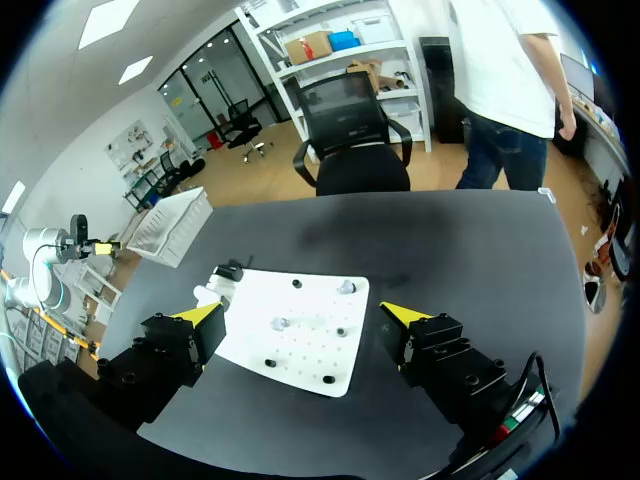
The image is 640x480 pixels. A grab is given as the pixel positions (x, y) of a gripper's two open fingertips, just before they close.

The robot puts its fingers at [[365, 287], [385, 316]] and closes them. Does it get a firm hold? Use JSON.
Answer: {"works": false, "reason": "misses"}

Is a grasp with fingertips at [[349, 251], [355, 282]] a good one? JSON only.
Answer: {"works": false, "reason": "finger_hits_object"}

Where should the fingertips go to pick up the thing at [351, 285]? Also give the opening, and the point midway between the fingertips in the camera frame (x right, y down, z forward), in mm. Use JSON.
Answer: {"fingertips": [[343, 299], [351, 276]], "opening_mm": 34, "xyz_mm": [52, 72, 270]}

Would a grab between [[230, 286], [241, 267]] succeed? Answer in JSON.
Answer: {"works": true}

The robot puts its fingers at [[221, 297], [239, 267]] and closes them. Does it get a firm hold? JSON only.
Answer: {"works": false, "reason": "blocked"}

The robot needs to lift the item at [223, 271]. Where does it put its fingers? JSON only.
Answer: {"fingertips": [[227, 285], [236, 265]]}

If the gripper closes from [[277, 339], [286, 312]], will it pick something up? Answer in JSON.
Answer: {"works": true}

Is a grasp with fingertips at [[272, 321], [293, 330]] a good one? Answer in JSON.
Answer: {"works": true}

